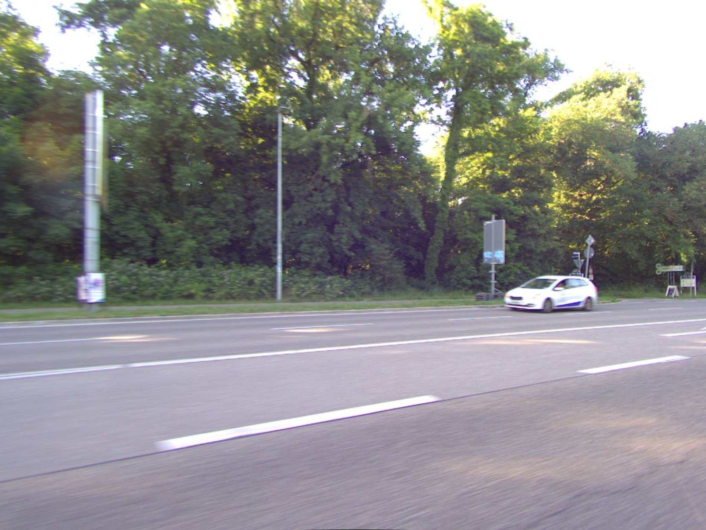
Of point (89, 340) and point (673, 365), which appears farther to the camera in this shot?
point (89, 340)

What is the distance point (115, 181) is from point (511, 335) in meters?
17.0

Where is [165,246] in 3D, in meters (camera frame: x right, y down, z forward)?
(-8.43, -0.80, 19.64)

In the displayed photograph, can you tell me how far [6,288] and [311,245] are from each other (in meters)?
12.1

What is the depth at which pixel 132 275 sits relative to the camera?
58.2 feet

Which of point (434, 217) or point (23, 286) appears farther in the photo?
point (434, 217)

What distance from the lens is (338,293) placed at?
22242 millimetres

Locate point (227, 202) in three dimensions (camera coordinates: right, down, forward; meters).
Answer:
(-6.29, -2.99, 21.77)

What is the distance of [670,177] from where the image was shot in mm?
38682

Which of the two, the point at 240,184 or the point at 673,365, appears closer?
the point at 673,365

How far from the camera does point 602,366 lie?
6.88 metres

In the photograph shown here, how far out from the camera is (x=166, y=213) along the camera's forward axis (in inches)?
901

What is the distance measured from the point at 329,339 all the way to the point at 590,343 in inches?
216

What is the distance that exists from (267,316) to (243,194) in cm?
1162

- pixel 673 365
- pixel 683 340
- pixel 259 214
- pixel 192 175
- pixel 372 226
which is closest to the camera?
pixel 673 365

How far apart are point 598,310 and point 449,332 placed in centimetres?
1023

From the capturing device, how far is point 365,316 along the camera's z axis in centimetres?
1400

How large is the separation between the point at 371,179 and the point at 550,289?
13690 mm

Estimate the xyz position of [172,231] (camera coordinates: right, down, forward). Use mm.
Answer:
(-8043, -1427, 19449)

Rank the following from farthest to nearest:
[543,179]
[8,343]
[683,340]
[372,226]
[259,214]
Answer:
[543,179], [372,226], [259,214], [683,340], [8,343]

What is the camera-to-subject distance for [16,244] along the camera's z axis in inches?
630

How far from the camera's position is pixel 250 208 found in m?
23.0

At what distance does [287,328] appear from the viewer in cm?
1080
